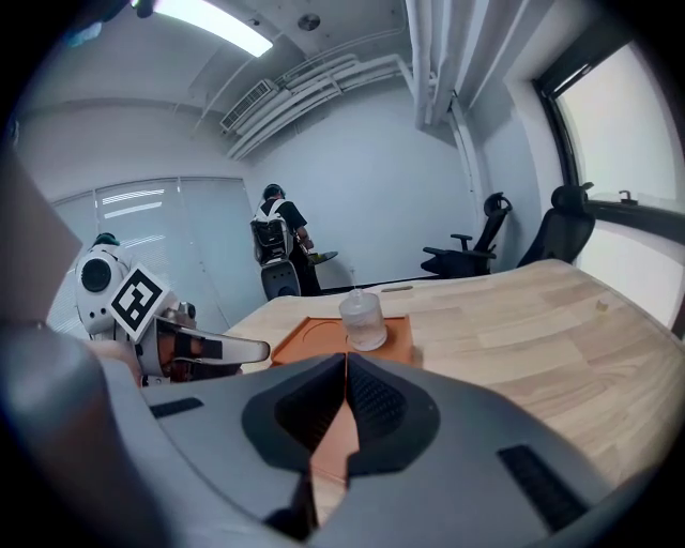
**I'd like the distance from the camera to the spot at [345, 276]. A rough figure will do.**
96 in.

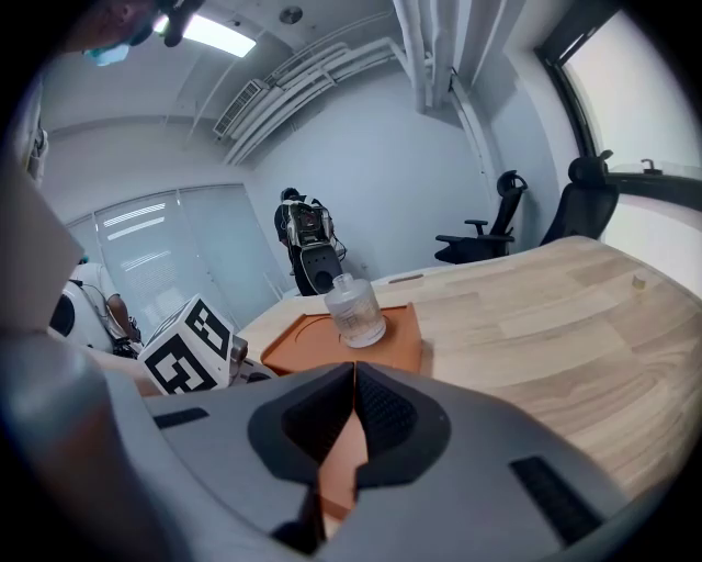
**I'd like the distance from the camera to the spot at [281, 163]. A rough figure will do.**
79 in.

